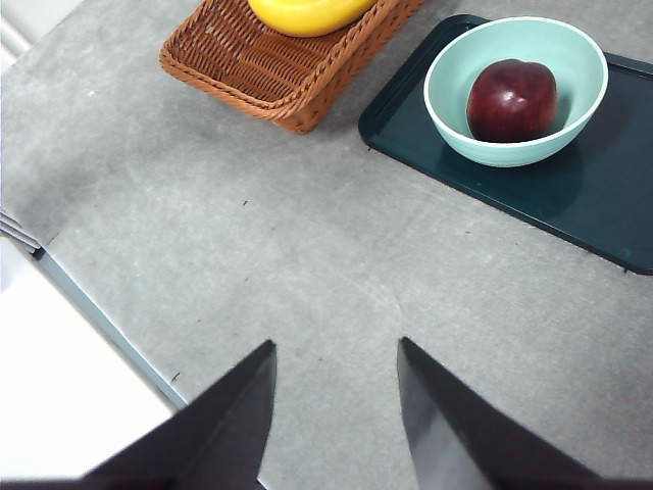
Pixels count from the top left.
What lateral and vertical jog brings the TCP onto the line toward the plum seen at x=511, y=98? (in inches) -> right by 4.8, up by 2.0
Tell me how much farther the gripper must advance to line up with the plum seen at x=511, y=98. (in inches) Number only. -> 9.0
